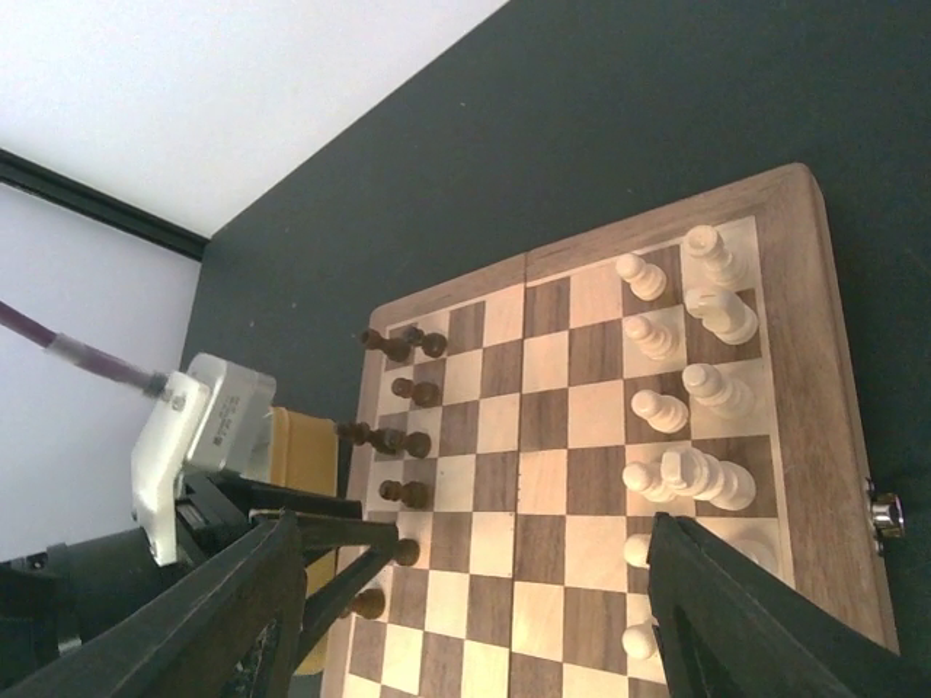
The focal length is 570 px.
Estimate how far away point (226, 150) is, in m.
0.684
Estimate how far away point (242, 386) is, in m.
0.226
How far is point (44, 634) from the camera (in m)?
0.188
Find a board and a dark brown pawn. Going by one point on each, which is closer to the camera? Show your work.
Board: at (515, 604), depth: about 26.5 cm
Dark brown pawn: at (396, 348), depth: about 37.0 cm
Depths: 26.5 < 37.0
Closer to the camera: board
